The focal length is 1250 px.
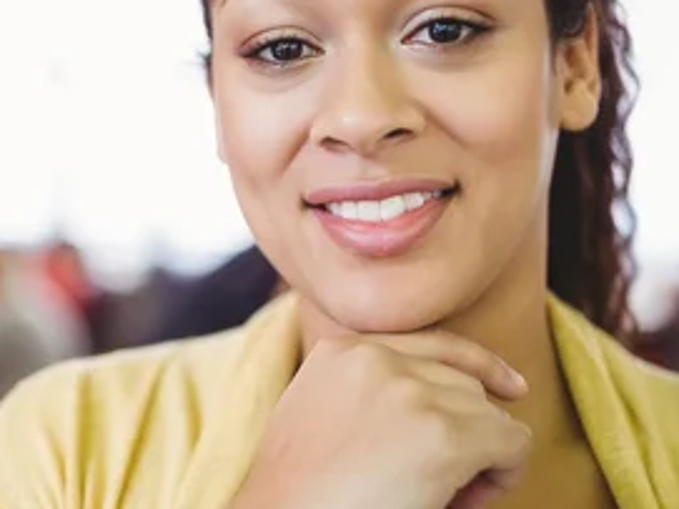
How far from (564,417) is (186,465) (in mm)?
226

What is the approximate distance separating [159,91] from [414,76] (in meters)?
0.19

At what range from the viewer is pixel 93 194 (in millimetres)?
879

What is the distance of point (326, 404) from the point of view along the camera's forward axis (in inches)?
23.1

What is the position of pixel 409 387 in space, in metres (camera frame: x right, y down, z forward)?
(0.03, 0.06, 0.58)

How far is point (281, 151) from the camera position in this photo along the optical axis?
623 millimetres

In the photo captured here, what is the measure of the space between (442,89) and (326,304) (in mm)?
120

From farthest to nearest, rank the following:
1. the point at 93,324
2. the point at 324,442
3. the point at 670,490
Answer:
1. the point at 93,324
2. the point at 670,490
3. the point at 324,442

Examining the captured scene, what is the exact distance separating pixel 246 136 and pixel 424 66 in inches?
3.8

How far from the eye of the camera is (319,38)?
1.99 ft

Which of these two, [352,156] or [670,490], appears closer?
[352,156]

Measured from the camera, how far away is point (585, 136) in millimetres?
733

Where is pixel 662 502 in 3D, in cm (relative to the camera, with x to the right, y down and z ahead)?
(17, 14, 71)

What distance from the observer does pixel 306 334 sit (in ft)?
2.32

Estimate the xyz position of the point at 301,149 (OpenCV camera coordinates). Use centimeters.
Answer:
(-2, -5, 62)

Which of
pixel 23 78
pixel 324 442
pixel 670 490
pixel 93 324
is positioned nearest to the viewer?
pixel 324 442

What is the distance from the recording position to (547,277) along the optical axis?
0.75 meters

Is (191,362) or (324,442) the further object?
(191,362)

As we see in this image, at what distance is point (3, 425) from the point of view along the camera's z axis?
69 cm

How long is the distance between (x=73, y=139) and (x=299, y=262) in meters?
0.29

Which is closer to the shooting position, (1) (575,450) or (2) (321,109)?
(2) (321,109)

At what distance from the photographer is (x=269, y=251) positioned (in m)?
0.66

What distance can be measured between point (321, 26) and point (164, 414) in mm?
235
